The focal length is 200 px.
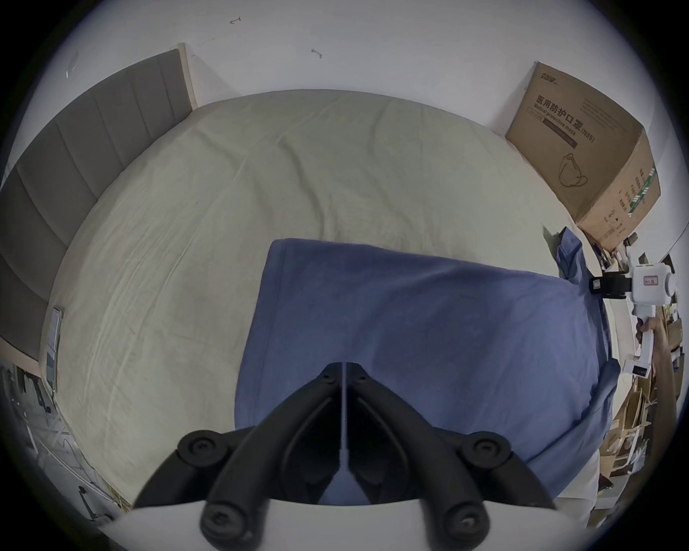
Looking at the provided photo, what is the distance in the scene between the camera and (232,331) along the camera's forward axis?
0.510ft

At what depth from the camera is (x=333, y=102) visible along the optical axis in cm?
46.6

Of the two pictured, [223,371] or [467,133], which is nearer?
[223,371]

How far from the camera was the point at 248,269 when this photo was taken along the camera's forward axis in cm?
18.5

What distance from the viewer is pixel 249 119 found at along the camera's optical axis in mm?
382

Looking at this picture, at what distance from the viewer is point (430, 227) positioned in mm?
230

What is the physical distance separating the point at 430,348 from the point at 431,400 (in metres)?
0.046

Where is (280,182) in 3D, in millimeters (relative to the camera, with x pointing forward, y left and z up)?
(249, 88, 127)

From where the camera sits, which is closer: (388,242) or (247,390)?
(247,390)

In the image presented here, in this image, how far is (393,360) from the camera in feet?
0.508

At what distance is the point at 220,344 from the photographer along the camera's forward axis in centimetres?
14.9

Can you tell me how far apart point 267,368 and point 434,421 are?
14.5 cm

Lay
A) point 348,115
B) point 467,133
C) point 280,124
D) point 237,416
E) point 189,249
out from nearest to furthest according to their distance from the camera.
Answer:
1. point 237,416
2. point 189,249
3. point 280,124
4. point 348,115
5. point 467,133

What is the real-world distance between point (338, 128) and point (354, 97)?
34.5cm

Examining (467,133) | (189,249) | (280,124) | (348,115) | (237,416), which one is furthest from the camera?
(467,133)

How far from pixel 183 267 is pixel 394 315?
226 mm

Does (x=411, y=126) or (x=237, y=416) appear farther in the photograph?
(x=411, y=126)

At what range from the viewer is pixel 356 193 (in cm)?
24.8

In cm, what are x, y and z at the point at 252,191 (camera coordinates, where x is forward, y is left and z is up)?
(23.9, 12.3, 11.3)

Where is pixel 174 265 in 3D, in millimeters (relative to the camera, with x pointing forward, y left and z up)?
(180, 193, 13)

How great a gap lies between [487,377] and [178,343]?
294mm

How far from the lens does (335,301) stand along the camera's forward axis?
0.571ft

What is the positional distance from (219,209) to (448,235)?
288 mm
